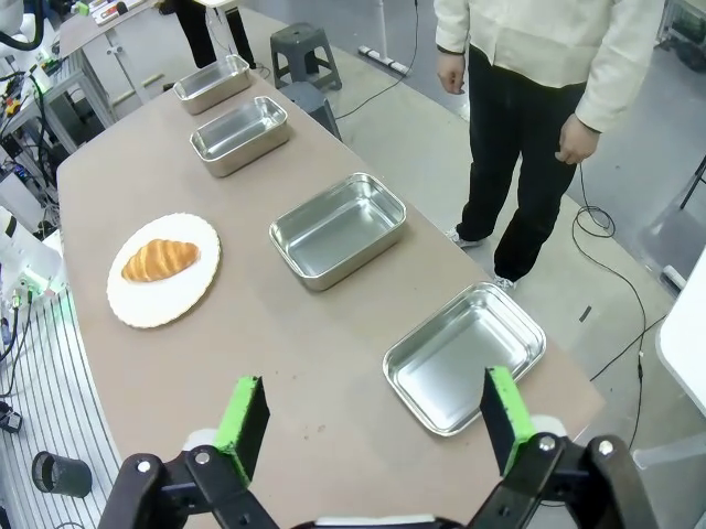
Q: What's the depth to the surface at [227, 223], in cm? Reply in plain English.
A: From the viewpoint of this photo, the surface at [227, 223] is 66.4 centimeters away.
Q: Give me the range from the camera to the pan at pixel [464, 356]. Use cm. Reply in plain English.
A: The camera is separated from the pan at pixel [464, 356] by 50.1 centimeters.
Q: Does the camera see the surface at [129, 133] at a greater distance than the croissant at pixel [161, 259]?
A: yep
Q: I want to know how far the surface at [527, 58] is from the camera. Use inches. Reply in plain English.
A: Relative to the camera, the surface at [527, 58] sits at a depth of 27.6 inches.
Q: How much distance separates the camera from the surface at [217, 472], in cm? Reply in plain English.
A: The camera sees the surface at [217, 472] at a depth of 8.9 centimeters.
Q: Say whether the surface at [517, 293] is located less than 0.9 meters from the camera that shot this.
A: nope
